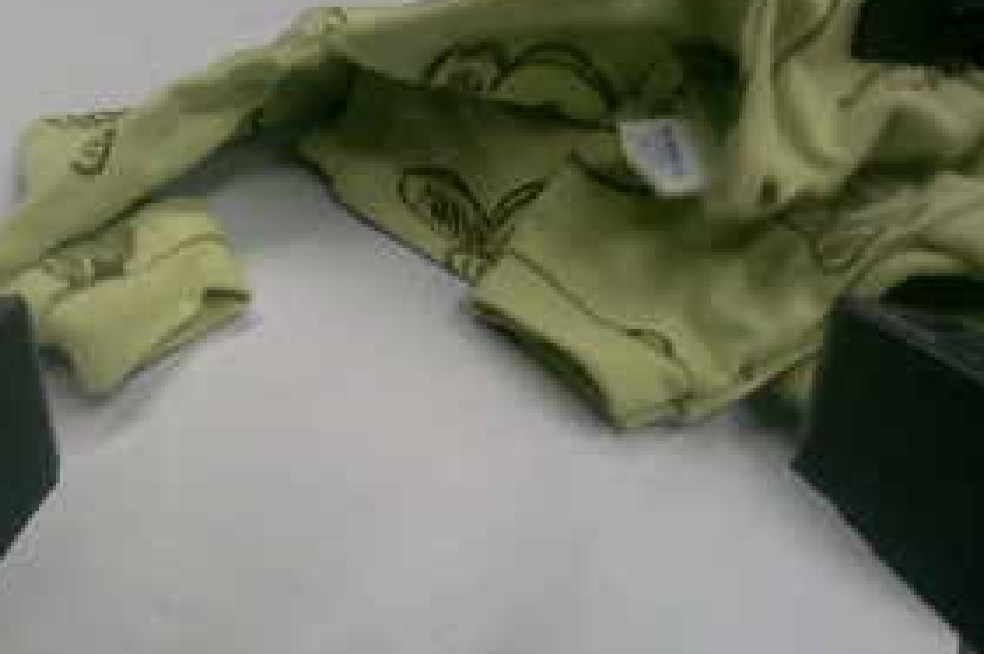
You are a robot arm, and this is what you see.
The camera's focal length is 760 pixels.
gripper aperture needed for the white label @ (660,152)?
Answer:
about 0.8 in
Please report the distance between the lens and the white label @ (660,152).
Answer:
about 8.5 in
